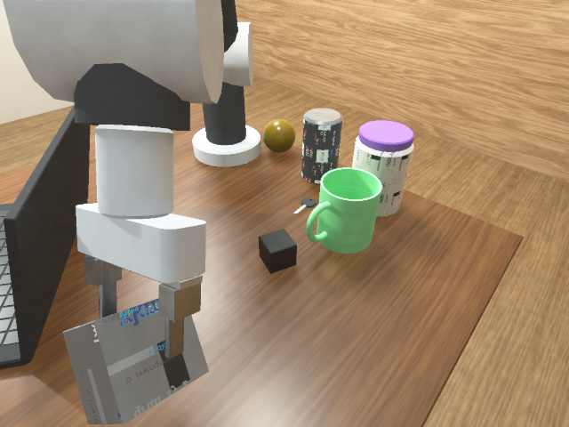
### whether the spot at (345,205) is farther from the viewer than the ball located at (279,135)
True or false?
false

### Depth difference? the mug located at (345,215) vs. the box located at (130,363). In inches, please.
~8.8 inches

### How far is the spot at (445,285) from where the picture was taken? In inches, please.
~19.6 inches

